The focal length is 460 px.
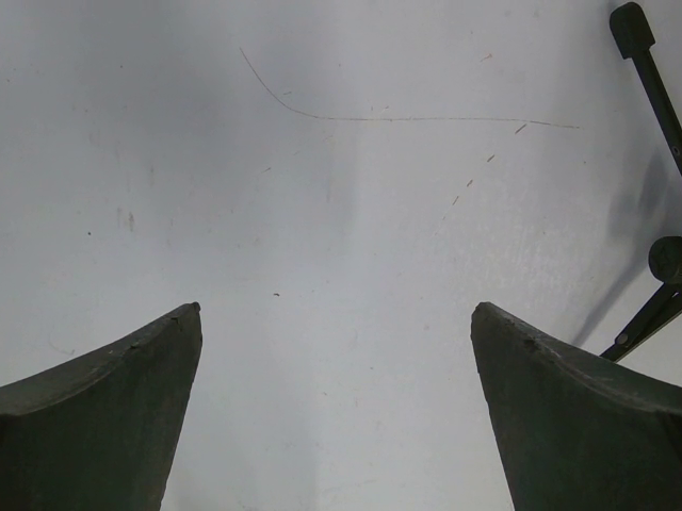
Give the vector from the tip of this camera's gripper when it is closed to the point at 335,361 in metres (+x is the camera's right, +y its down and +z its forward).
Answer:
(-0.002, 0.042, 0.118)

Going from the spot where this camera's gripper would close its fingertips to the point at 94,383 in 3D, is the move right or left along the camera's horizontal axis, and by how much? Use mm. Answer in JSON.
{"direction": "left", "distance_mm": 44}

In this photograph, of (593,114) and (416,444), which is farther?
(416,444)

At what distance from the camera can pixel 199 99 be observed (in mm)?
223

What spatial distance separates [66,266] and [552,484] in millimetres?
256

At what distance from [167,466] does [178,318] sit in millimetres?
39

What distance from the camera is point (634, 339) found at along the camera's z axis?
23.3 centimetres

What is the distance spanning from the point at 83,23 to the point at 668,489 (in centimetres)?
26.5

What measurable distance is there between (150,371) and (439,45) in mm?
186

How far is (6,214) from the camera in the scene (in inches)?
9.64

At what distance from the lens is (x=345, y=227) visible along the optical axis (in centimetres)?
24.1

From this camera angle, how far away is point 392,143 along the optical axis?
0.227 meters

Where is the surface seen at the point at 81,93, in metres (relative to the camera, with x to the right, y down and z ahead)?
(-0.128, -0.080, 0.224)

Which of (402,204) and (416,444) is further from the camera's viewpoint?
(416,444)

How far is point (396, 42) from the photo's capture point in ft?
0.696

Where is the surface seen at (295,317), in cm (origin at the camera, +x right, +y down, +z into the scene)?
(-2.6, 3.5, 25.9)

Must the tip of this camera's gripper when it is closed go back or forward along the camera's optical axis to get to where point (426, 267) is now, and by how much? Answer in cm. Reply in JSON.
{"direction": "forward", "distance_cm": 9.8}

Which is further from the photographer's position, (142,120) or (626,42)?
(142,120)

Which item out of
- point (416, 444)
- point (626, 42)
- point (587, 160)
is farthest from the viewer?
point (416, 444)

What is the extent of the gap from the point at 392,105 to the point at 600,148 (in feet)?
0.343

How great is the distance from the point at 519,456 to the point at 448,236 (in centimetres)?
14.4

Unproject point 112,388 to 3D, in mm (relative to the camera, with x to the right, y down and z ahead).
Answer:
(-46, 27, 91)

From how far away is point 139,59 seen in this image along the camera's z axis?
0.218 metres

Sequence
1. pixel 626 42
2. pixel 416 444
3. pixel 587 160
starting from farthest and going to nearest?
pixel 416 444, pixel 587 160, pixel 626 42

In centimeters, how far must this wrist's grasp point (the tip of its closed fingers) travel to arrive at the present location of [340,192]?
10.0

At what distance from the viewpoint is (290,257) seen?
24.7 centimetres

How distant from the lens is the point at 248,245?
246 millimetres
